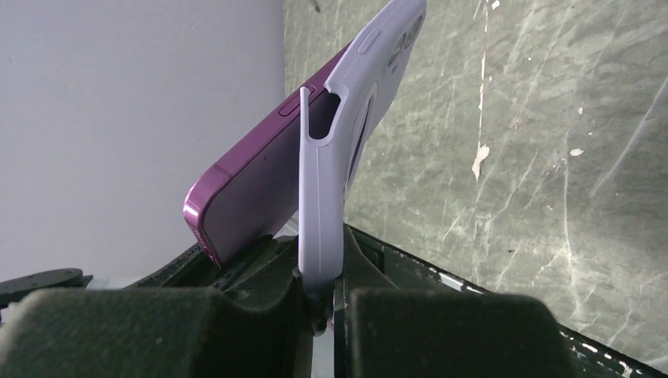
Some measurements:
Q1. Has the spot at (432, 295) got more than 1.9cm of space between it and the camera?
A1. Yes.

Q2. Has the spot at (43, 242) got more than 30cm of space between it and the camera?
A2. Yes.

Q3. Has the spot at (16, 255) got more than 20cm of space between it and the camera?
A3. Yes.

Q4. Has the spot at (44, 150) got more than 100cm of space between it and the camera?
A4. No.

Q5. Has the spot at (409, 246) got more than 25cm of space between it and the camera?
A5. Yes.

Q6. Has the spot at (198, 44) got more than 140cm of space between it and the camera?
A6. No.

